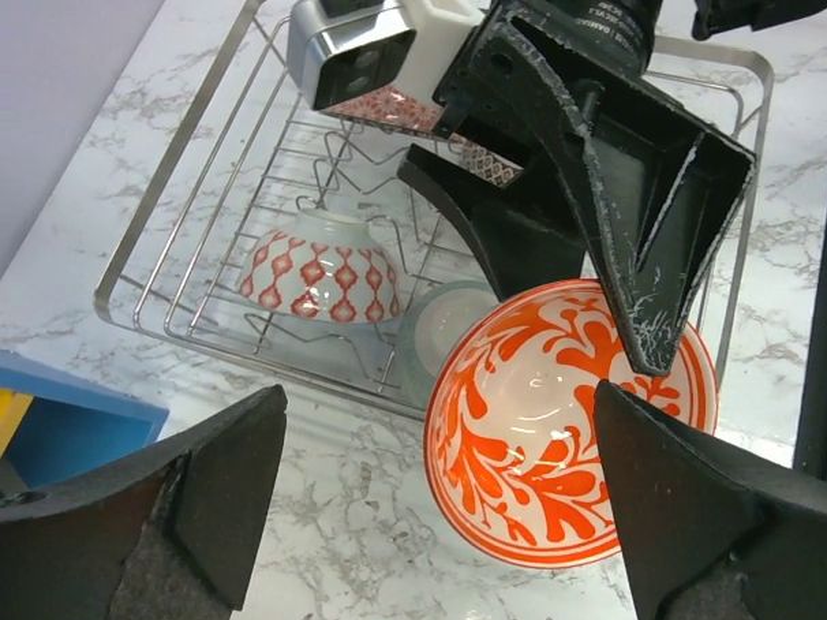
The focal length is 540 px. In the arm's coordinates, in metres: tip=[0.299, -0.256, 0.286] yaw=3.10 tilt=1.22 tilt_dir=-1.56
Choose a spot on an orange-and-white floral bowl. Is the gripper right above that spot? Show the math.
Orange-and-white floral bowl: at (513, 470)
Where the gripper would land: (467, 433)
Error right in the image: about 0.017 m
Error up in the image: about -0.013 m
Image right, in the arm's axes = (cos(yaw), sin(yaw)) = (cos(3.10), sin(3.10)) = (-0.999, 0.042)
Image up, in the arm's axes = (-sin(yaw), cos(yaw)) = (-0.042, -0.999)
Move = error right * image right + error up * image up = 0.017 * (-0.999, 0.042) + (-0.013) * (-0.042, -0.999) = (-0.016, 0.014) m
New position = tip + move = (0.299, -0.256) + (-0.016, 0.014) = (0.283, -0.242) m
Distance to move = sqrt((-0.016)^2 + 0.014^2) = 0.021 m
Lined up (within 0.02 m)? 0.021 >= 0.02, so no
